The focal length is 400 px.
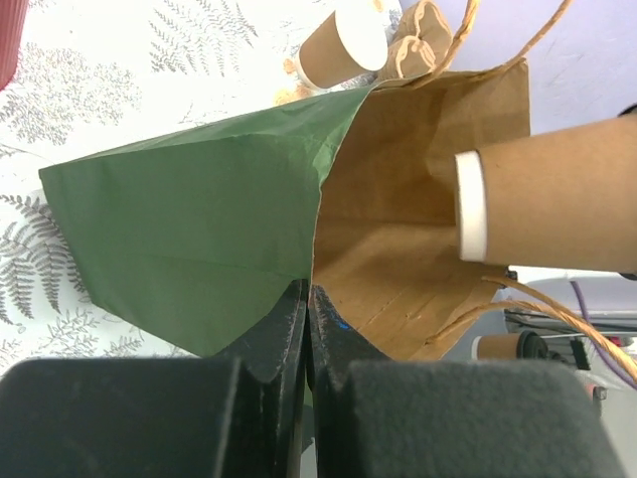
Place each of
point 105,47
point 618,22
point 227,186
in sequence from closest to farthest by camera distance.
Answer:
1. point 227,186
2. point 105,47
3. point 618,22

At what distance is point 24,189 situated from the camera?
297mm

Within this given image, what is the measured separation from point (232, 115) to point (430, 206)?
0.28 m

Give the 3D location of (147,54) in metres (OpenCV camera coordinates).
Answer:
(-0.167, -0.179, 0.380)

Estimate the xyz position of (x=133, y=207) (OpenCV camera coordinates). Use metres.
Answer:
(-0.096, -0.016, 0.202)

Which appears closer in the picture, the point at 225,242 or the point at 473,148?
the point at 225,242

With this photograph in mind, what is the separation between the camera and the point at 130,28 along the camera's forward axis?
0.37 meters

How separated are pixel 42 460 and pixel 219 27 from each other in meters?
0.49

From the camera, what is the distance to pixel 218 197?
0.16 m

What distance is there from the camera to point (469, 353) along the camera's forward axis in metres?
0.71

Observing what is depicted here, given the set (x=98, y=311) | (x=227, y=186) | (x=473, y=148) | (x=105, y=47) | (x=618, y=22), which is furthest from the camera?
(x=618, y=22)

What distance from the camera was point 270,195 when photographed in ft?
0.45

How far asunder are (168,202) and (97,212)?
8.2 centimetres

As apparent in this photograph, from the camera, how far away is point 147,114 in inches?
14.61

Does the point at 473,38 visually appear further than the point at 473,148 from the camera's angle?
Yes

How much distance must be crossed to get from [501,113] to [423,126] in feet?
0.13

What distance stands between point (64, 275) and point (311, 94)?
36.7cm

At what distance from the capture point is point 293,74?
1.669 feet

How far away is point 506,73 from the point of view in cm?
19.9

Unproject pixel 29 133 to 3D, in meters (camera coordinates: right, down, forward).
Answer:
(-0.228, -0.083, 0.304)

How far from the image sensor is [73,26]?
0.34 metres

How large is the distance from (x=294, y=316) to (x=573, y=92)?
2.386 feet
